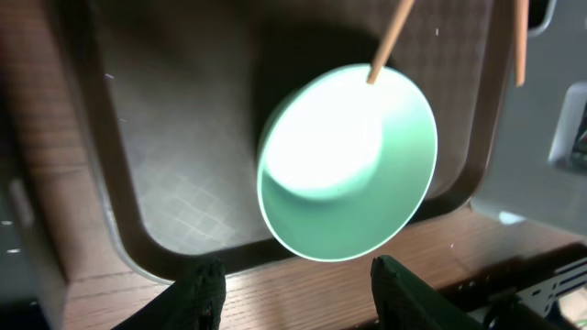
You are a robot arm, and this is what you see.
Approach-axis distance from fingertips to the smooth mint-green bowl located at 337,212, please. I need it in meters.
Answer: 0.113m
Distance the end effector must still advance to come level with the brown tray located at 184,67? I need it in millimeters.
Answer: 102mm
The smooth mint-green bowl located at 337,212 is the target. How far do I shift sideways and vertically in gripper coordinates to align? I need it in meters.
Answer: 0.031m to the right, 0.056m down
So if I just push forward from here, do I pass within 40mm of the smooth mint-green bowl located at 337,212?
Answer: no
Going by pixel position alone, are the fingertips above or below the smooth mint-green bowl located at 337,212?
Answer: below
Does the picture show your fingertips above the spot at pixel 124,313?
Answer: yes
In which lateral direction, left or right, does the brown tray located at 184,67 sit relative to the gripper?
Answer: left
